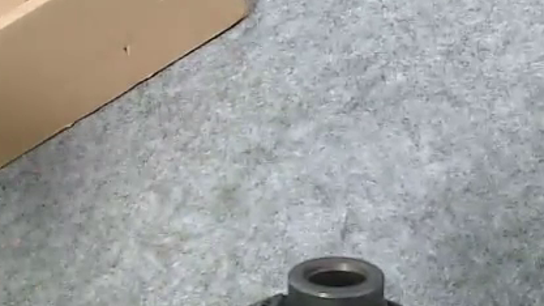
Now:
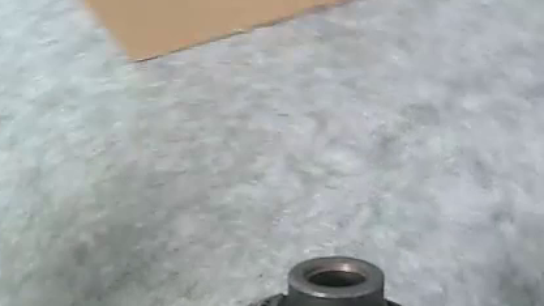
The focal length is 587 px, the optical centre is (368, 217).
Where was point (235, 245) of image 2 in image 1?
out of view
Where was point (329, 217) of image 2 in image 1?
[192, 281]
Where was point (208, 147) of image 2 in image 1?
[58, 250]
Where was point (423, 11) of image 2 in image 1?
[235, 60]
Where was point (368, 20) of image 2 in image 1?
[186, 83]
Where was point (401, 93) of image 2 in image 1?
[233, 142]
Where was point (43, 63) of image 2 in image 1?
out of view
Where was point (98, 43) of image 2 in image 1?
out of view
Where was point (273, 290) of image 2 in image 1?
out of view
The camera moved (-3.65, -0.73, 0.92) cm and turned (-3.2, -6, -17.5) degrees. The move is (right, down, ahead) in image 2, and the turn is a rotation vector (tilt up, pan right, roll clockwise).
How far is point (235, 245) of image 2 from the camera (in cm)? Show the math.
Match in image 1: out of view, so can't triangulate
Depth by eye ≈ 26.7 cm
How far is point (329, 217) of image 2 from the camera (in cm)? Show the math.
Match in image 1: (192, 281)
Lens distortion: small
Corrected for the turn = (192, 281) rotated by (3.2, 6, 17.5) degrees = (251, 202)
Disparity in x = 251 − 329 = -78 px
Pixels from centre = 251 − 368 = -117 px
Depth = (focal length × move right − pixels from centre × move ahead) ÷ disparity = (587 × (-3.65) − (-117) × 0.92) ÷ (-78) = (-2142.55 − (-107.64)) ÷ (-78) = -2034.91 ÷ (-78) = 26.1 cm
